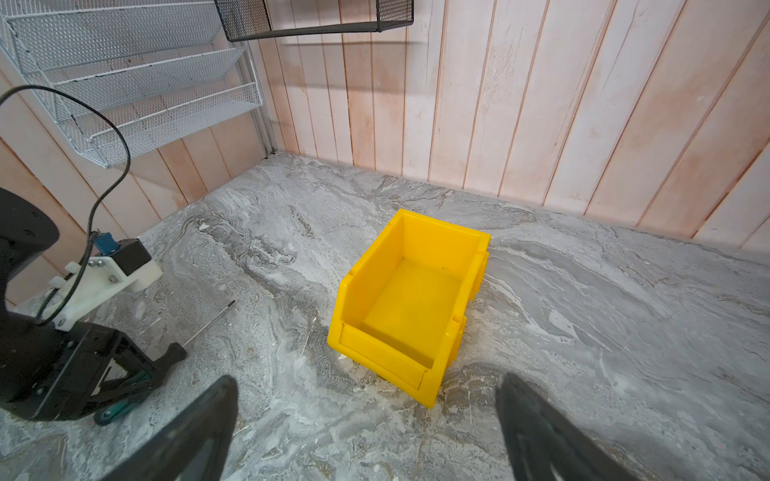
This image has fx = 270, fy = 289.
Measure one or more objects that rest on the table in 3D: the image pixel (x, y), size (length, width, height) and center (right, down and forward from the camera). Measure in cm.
- yellow plastic bin: [400, 310], [17.8, 12.3, 7.9], [3.5, 6.0, 31.3] cm

